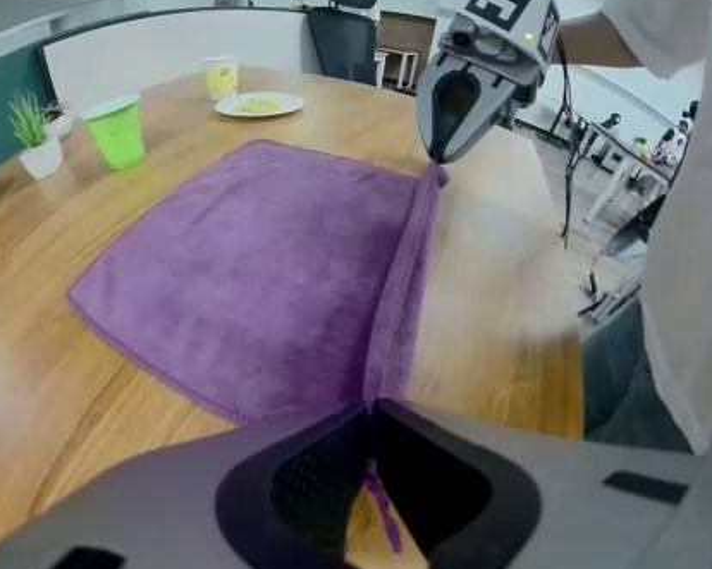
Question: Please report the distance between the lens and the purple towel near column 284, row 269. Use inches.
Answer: Approx. 7.1 in

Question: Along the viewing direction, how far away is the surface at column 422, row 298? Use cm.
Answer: Approx. 17.9 cm

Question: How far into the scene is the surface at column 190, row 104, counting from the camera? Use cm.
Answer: Approx. 40.2 cm

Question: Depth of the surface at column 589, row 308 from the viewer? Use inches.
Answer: Approx. 47.3 in

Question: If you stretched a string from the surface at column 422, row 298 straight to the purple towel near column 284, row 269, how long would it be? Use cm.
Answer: Approx. 10.0 cm

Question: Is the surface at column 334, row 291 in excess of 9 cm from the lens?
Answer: Yes

